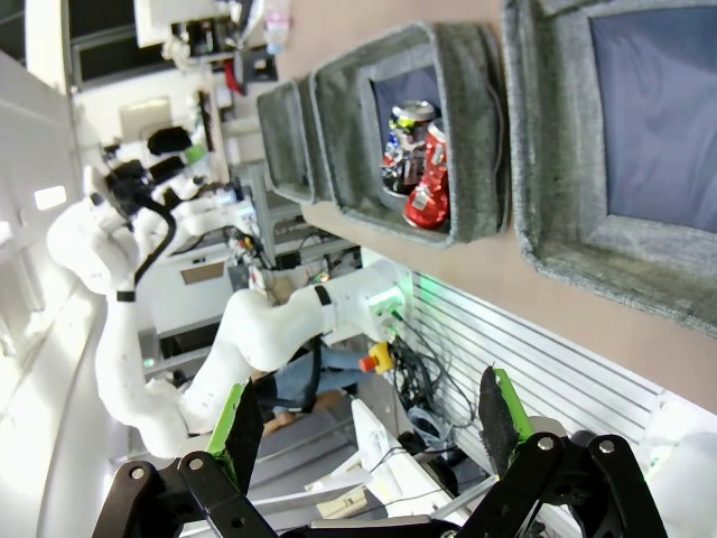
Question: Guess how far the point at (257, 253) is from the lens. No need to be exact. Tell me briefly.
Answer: Looks like 2462 mm.

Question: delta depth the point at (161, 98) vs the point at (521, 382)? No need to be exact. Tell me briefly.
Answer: 3576 mm more distance.

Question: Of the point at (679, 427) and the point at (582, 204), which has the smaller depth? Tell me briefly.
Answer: It's the point at (582, 204).

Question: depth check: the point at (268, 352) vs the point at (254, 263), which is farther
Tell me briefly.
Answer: The point at (254, 263) is more distant.

